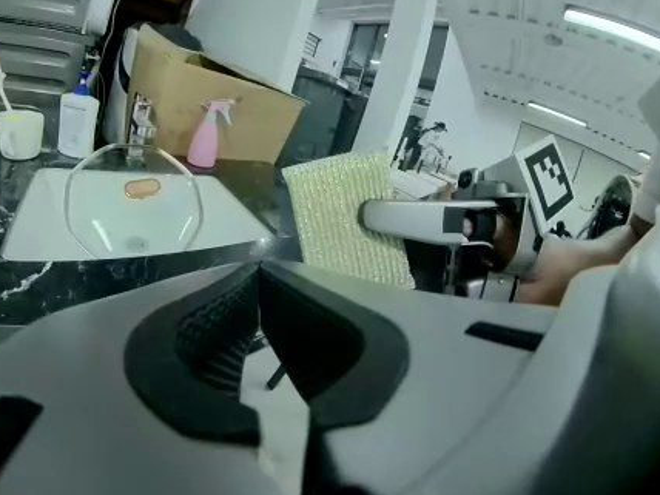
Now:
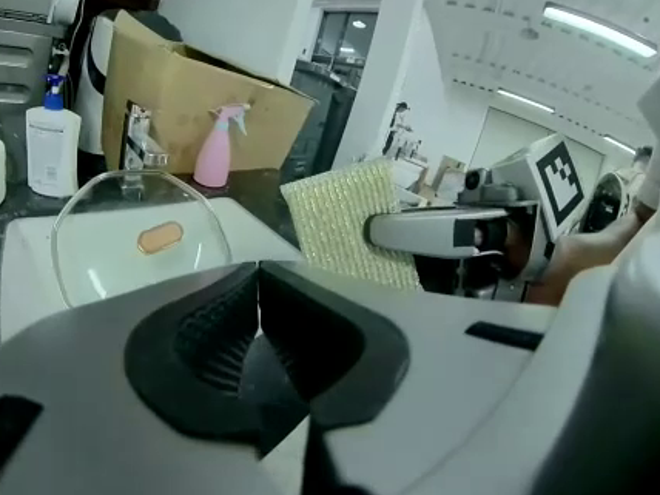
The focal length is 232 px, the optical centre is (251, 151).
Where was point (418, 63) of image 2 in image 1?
[448, 76]
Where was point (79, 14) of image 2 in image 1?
[110, 27]
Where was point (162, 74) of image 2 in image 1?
[164, 74]
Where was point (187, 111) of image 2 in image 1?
[182, 104]
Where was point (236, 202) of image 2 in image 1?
[218, 180]
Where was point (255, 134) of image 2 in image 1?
[243, 127]
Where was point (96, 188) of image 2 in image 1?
[106, 155]
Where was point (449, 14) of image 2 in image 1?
[473, 23]
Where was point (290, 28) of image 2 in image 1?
[291, 38]
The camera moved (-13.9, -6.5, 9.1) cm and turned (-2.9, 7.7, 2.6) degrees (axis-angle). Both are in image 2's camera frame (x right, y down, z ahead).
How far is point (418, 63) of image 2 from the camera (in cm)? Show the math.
Match in image 1: (448, 76)
Lens distortion: too large to triangulate
Estimated depth: about 475.3 cm
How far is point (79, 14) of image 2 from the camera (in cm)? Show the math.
Match in image 1: (110, 27)
Lens distortion: too large to triangulate
Estimated depth: about 70.1 cm
